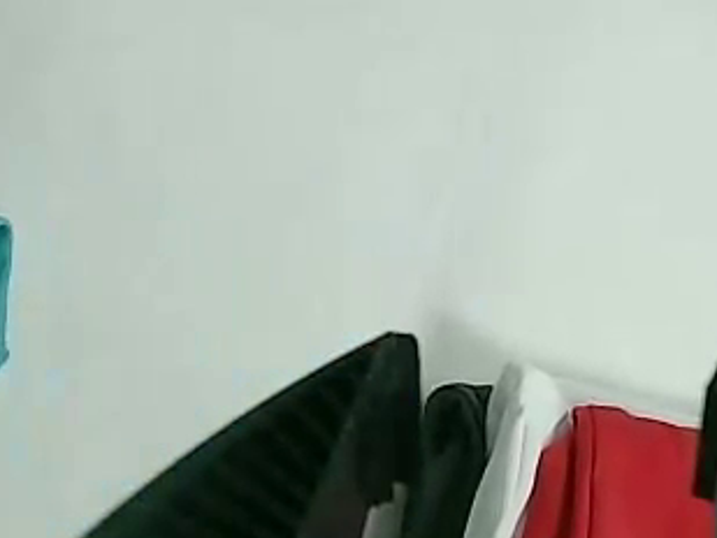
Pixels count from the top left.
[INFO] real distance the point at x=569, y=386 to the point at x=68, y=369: 158 millimetres.
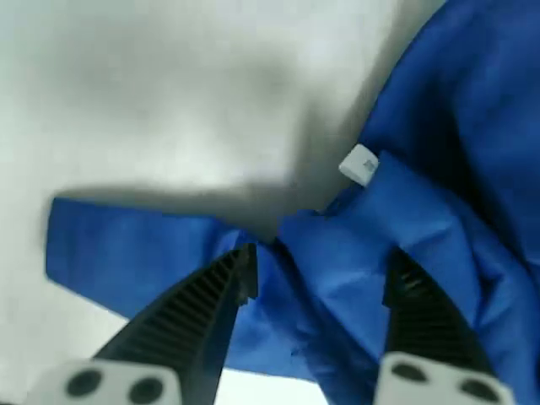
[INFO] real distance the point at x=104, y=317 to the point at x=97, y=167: 81 millimetres.
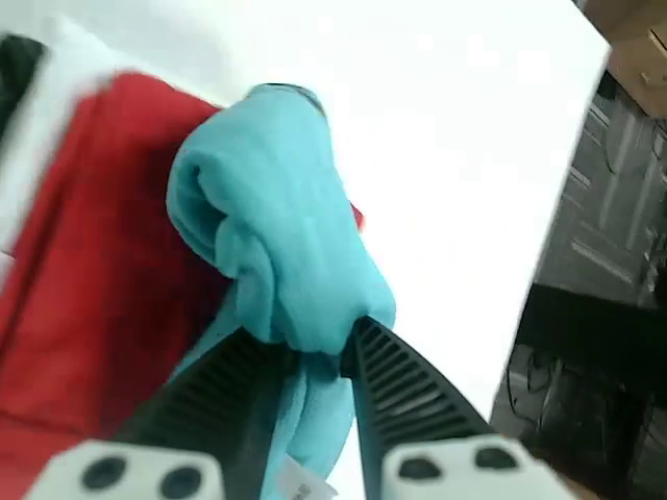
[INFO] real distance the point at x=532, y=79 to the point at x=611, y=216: 1563 millimetres.
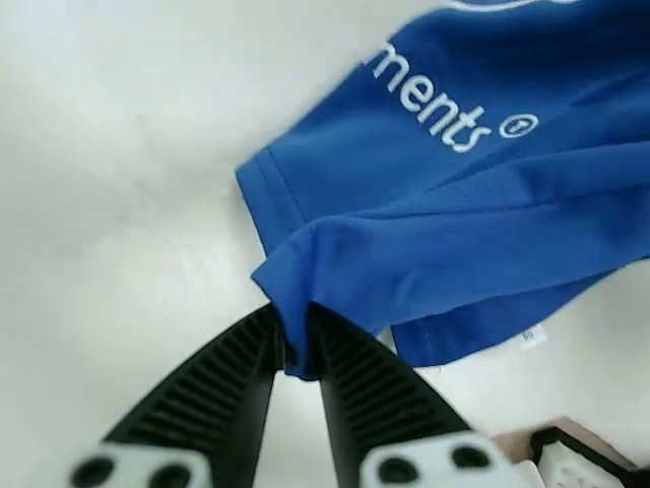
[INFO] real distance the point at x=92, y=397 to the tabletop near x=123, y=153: 146 millimetres.
